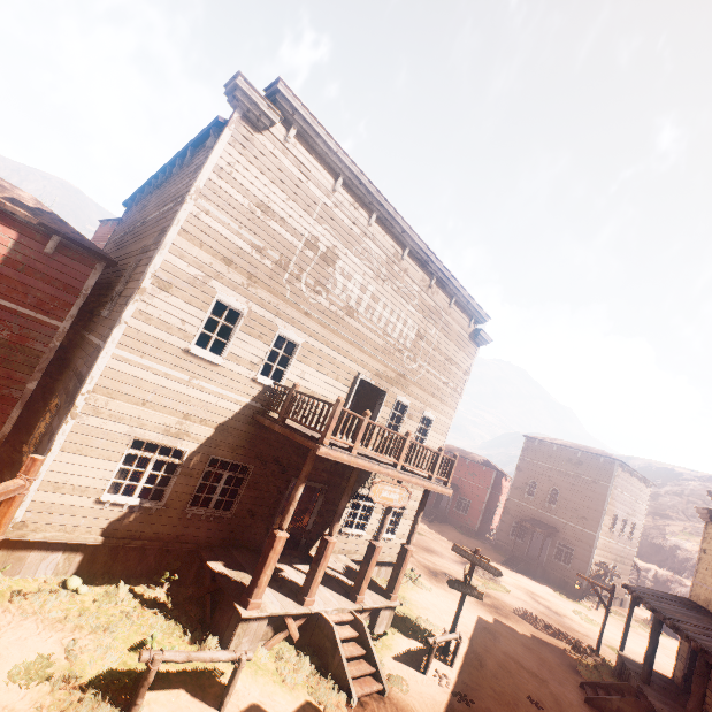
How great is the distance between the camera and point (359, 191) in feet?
39.2

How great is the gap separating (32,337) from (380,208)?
34.7 feet

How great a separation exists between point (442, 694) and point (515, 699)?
2957 millimetres

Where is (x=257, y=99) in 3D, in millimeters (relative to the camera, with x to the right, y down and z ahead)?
(-2452, -6363, 9204)

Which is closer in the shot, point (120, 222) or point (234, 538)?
point (234, 538)

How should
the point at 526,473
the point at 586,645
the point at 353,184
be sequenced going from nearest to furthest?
the point at 353,184, the point at 586,645, the point at 526,473

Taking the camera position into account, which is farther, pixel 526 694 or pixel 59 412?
pixel 526 694

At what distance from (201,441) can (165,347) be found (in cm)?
263

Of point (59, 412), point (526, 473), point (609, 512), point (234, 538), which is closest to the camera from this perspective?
point (59, 412)

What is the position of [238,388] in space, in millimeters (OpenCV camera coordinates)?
(-3237, 884, 10163)

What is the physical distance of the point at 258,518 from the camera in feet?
36.4

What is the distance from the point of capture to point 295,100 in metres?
9.87

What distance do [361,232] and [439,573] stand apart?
18.4 m

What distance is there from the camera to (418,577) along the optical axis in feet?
55.8

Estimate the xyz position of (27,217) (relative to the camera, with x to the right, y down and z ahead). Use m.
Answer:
(-7.90, -3.32, 8.91)

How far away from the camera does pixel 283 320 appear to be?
10.8 m

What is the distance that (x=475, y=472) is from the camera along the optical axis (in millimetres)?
37571

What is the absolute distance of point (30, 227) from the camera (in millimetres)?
9126

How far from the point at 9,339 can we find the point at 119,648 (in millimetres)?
7515

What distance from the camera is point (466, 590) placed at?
38.9 feet

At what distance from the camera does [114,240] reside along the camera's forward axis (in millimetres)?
15725

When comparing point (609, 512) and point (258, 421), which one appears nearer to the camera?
point (258, 421)

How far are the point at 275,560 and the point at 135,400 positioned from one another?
488 cm
